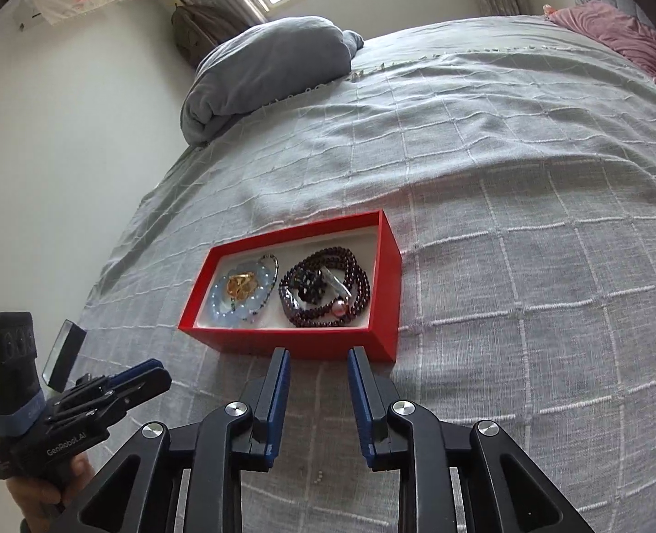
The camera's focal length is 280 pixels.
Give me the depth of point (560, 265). That's 15.8cm.
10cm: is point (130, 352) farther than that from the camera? Yes.
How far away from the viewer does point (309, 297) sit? Approximately 19.3cm.
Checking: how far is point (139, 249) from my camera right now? About 55.3cm.
